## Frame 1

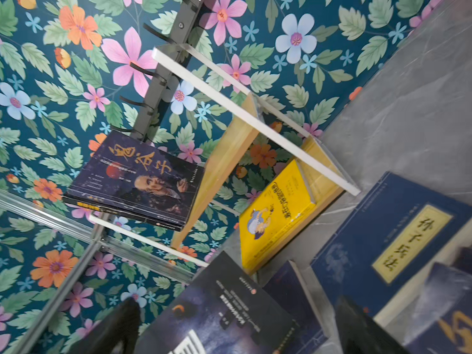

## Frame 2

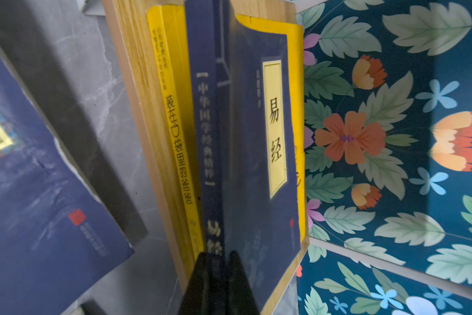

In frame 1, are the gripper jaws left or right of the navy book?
left
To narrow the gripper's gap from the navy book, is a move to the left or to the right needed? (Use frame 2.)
left
